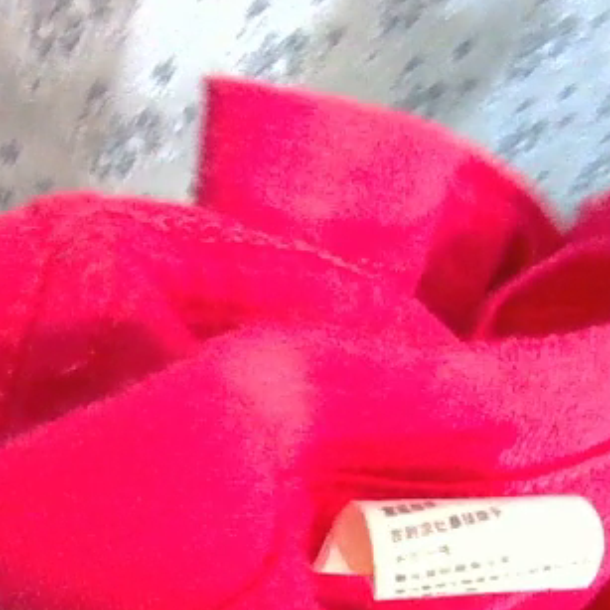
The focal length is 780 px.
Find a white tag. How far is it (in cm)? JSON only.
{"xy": [479, 545], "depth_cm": 7.8}
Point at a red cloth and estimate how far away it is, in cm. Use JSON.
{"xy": [136, 541], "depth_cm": 6.0}
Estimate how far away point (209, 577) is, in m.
0.062
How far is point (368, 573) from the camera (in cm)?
7.9
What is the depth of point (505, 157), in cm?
56.1
